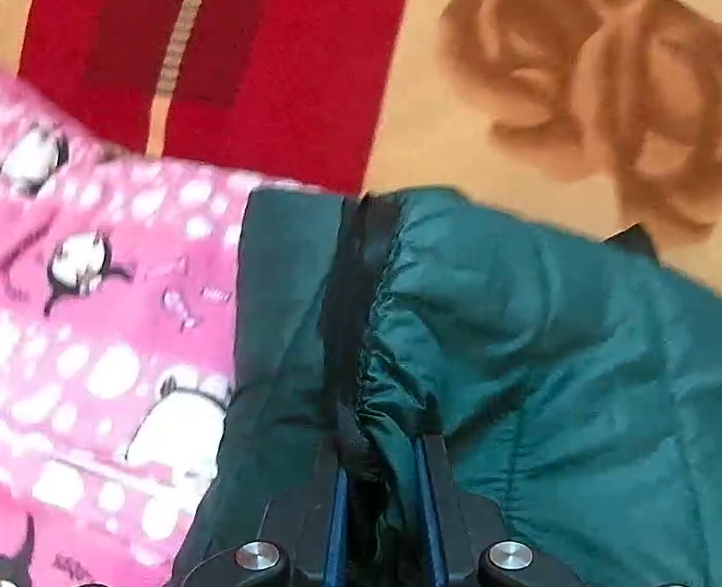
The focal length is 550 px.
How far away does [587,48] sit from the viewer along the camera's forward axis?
10.62 inches

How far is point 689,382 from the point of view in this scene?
0.497ft

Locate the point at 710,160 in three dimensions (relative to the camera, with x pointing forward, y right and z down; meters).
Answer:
(0.272, 0.204, -0.081)

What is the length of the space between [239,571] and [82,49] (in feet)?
1.181

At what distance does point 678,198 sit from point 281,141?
0.233m

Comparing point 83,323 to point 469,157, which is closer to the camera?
point 83,323

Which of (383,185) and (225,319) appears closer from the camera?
(225,319)

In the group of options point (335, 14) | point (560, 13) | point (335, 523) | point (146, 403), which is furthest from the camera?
point (335, 14)

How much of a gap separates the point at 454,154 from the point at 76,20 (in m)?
0.271

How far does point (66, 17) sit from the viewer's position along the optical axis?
31.0cm

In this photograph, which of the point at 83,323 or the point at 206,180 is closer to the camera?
the point at 83,323

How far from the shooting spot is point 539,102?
0.925 ft

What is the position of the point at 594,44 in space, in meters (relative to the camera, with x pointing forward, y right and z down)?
(0.268, 0.129, -0.142)

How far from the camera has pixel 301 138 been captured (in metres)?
0.308

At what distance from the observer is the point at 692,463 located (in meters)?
0.133

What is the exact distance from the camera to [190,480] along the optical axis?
6.69 inches

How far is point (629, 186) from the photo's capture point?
0.284 meters

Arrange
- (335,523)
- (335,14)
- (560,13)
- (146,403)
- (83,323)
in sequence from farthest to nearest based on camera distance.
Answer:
1. (335,14)
2. (560,13)
3. (83,323)
4. (146,403)
5. (335,523)

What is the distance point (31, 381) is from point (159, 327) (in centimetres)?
5.8

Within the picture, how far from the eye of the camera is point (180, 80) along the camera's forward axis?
311 mm

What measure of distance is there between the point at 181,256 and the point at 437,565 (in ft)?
0.678

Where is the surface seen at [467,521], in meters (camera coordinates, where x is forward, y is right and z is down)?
(0.084, 0.017, 0.037)

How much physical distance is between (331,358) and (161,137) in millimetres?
235
